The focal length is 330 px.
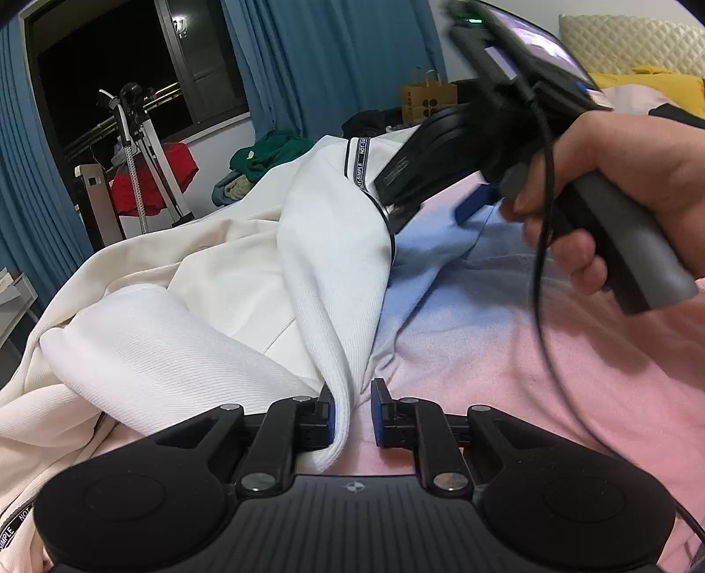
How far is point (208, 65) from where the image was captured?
1.358m

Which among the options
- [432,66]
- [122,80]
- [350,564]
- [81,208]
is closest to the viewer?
[350,564]

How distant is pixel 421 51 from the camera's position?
173.6cm

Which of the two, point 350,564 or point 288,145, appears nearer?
point 350,564

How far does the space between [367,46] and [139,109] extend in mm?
1447

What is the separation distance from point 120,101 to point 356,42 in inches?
55.93

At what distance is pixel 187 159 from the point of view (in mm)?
1174

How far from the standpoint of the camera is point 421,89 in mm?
1607

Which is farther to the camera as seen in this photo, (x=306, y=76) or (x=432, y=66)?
(x=432, y=66)

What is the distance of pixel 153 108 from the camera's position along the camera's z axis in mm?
1394

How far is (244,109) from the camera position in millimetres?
1518

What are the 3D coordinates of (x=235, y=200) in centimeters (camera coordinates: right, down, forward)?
(-55.7, -49.1, 139.9)

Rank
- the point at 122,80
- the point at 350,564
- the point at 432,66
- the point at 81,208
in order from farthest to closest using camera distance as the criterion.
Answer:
the point at 432,66 → the point at 122,80 → the point at 81,208 → the point at 350,564

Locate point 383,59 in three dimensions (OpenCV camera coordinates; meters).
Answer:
(0.165, -1.558, 1.648)

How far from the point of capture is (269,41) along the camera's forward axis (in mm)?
1298

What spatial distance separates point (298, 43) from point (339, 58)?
0.276m

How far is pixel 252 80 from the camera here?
1350mm

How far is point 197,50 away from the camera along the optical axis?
1.281 meters

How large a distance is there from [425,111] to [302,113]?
71.9cm

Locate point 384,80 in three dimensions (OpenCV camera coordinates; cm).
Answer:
(17.4, -142.1, 172.2)

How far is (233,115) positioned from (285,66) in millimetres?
394

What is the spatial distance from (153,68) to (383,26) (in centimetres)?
142.6

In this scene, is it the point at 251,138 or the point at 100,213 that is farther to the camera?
the point at 251,138
